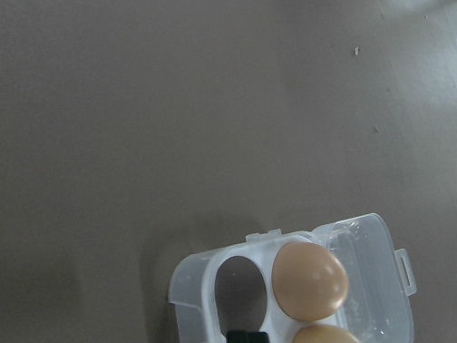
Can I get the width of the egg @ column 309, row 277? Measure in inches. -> 1.6 inches.
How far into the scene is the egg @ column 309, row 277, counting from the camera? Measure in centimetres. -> 22.5 centimetres.
